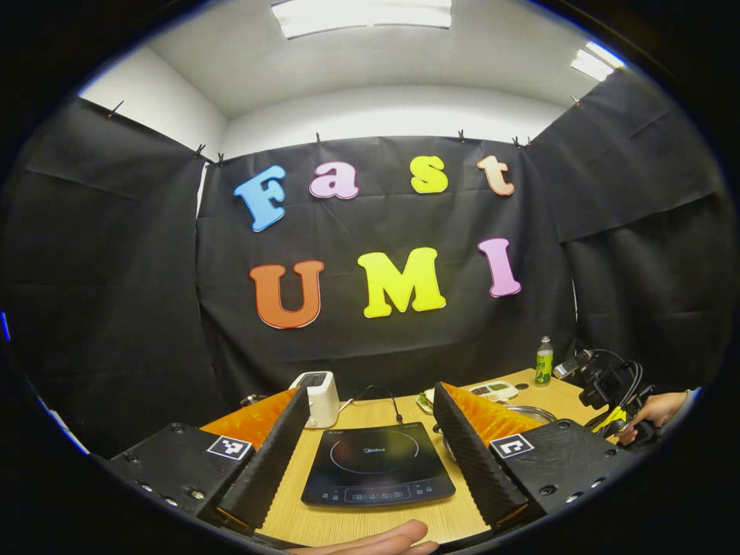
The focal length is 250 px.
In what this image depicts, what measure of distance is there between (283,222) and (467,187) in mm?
908

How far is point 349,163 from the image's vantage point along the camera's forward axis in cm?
110.2

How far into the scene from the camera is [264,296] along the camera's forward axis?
0.953 meters

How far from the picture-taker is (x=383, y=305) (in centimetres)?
100.3

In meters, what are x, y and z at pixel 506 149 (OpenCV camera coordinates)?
(0.824, -0.894, 1.144)

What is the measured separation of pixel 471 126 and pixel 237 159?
4.847ft

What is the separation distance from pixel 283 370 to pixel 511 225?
4.252 ft

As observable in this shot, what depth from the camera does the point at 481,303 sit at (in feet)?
3.256

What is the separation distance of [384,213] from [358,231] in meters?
0.154

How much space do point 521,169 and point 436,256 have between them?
85.5 cm

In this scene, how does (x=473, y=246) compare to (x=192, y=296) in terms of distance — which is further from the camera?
(x=473, y=246)

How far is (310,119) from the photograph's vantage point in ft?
4.970

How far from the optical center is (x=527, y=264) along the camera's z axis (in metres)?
1.037

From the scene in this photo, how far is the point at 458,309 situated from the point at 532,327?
0.419m

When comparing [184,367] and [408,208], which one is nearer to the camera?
[184,367]

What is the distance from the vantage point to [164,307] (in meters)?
0.683

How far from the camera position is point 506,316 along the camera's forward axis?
99.3 centimetres

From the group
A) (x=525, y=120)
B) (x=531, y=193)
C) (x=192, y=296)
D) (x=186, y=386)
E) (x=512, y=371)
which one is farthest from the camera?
(x=525, y=120)

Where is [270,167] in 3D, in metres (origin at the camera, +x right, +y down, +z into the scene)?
(-0.500, -0.629, 1.054)

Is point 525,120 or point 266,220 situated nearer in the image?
point 266,220

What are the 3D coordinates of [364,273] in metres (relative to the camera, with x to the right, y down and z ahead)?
(-0.021, -0.020, 1.027)

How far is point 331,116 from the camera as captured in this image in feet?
4.985

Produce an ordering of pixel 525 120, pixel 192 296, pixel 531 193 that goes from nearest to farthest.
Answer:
pixel 192 296, pixel 531 193, pixel 525 120
